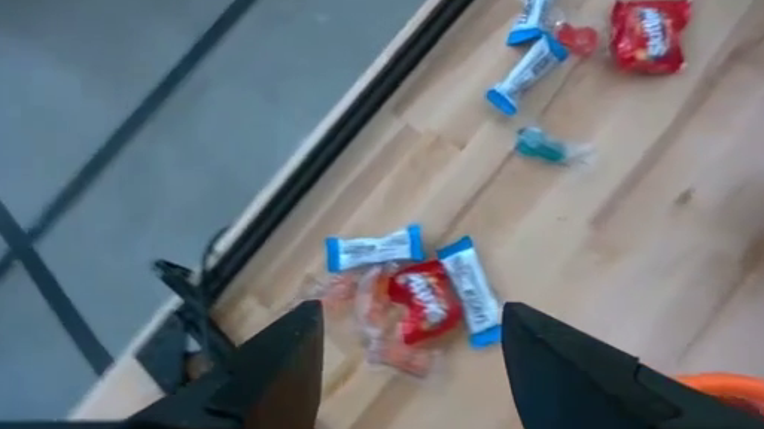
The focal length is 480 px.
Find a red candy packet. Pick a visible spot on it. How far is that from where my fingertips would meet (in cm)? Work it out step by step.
Where the fingertips would meet: pixel (415, 323), depth ≈ 11.0 cm
Red candy packet: pixel (650, 23), depth ≈ 43.7 cm
Forward = object depth - fingertip depth = 43.7 - 11.0 = 32.7 cm
Right of the fingertips ≈ 24.5 cm
Down from the fingertips ≈ -21.6 cm
Distance = √(forward² + right² + down²) = √(32.7² + 24.5² + (-21.6)²) = 46.2 cm
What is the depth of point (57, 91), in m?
1.787
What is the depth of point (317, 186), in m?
0.494
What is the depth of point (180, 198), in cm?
153.6
